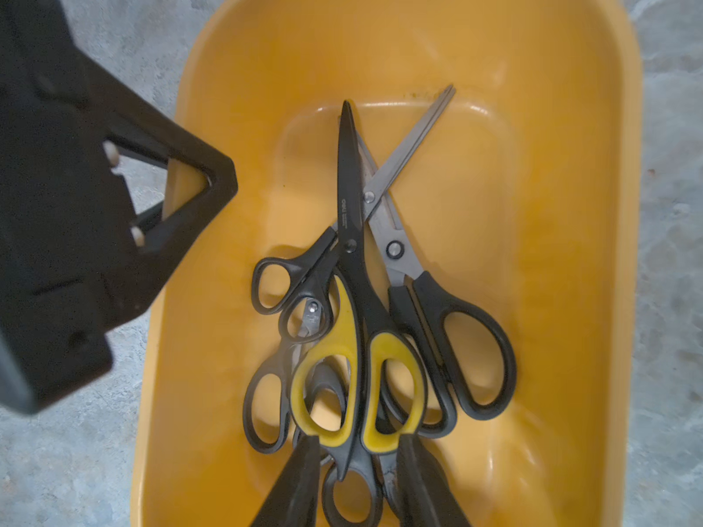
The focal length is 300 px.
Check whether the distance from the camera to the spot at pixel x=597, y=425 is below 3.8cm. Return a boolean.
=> False
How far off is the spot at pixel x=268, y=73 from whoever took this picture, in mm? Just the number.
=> 149
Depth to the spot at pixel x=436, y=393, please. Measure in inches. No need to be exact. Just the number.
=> 6
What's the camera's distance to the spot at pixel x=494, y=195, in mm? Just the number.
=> 156
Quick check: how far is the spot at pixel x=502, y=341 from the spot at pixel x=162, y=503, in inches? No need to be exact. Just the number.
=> 7
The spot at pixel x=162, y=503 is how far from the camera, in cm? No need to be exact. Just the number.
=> 13
